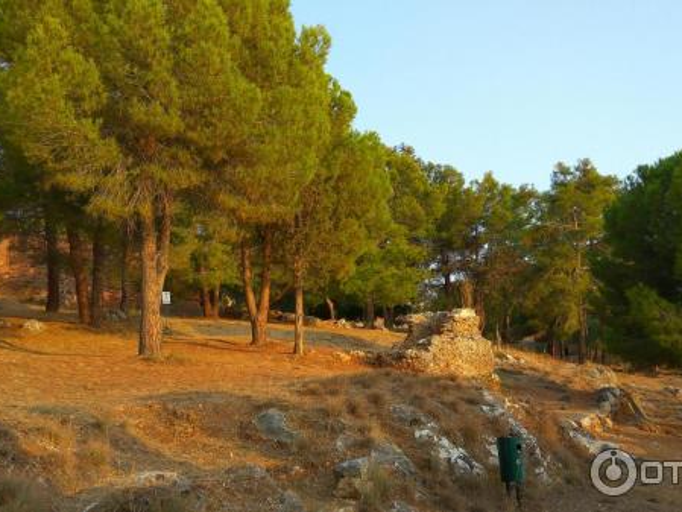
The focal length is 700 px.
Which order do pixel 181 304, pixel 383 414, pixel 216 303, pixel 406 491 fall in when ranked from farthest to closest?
1. pixel 181 304
2. pixel 216 303
3. pixel 383 414
4. pixel 406 491

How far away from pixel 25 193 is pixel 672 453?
64.7ft

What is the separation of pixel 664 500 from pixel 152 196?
12.6 m

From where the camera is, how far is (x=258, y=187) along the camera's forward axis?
1689cm

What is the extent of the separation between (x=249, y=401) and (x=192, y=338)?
14.7 m

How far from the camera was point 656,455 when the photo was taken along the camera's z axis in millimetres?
17118

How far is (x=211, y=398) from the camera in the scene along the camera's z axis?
1186cm

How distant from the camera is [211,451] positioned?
32.1 ft

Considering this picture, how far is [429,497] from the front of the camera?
33.1 feet

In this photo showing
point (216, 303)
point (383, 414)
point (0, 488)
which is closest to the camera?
point (0, 488)

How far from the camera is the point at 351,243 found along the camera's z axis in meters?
21.9

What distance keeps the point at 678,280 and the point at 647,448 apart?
6704mm

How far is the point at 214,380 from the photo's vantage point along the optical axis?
48.6 feet

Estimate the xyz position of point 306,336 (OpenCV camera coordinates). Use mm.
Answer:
(-1531, 3538, 30652)

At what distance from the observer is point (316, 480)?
9.49 metres

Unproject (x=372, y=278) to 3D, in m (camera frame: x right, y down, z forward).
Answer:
(1.76, 1.25, 38.21)

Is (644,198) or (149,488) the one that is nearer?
(149,488)

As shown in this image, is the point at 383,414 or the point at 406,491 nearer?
the point at 406,491

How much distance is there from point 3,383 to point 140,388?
264 cm

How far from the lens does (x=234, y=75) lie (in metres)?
16.0

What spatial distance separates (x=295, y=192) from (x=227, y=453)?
9611 millimetres

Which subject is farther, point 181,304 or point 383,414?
point 181,304

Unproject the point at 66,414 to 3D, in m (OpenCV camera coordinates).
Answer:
(-3.81, 2.19, 9.77)
